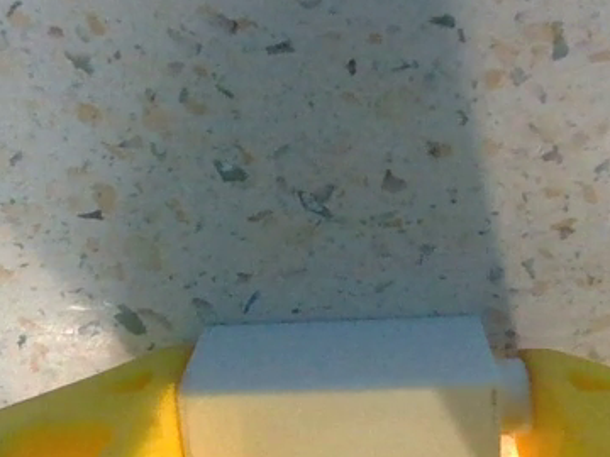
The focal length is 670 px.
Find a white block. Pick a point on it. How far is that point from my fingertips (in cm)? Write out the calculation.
Where the fingertips would meet: pixel (361, 384), depth ≈ 9.3 cm
White block: pixel (339, 429), depth ≈ 7.9 cm
Ahead = object depth - fingertip depth = 7.9 - 9.3 = -1.4 cm
Right of the fingertips ≈ -0.3 cm
Down from the fingertips ≈ 0.0 cm
Total distance = √(ahead² + right² + down²) = √((-1.4)² + (-0.3)² + 0.0²) = 1.4 cm
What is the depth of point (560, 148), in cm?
8.6
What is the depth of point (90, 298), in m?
0.092
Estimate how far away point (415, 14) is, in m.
0.082
